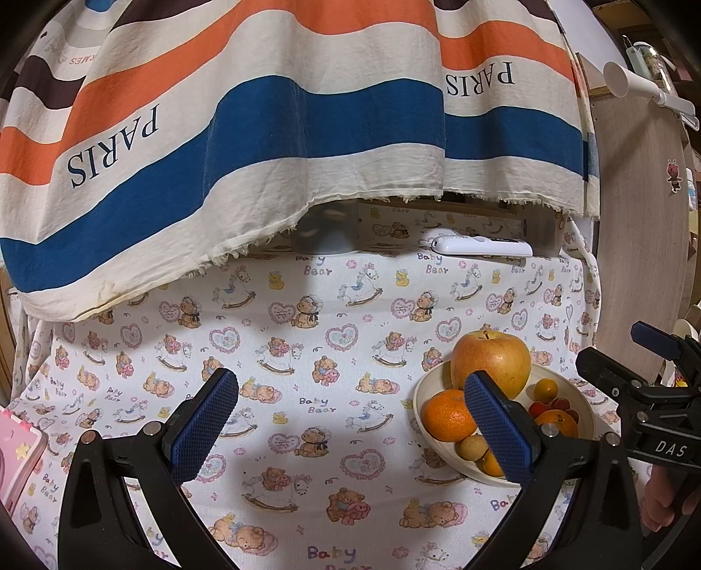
Input: Camera-to-point at [504, 95] range in cm?
Output: roughly 21 cm
Input: Work out how far the point at [333, 283] is from the camera's viewpoint. Report lengths in cm.
Output: roughly 28 cm
Input: What is the depth value of the point at [375, 184] in cm?
Output: roughly 22 cm
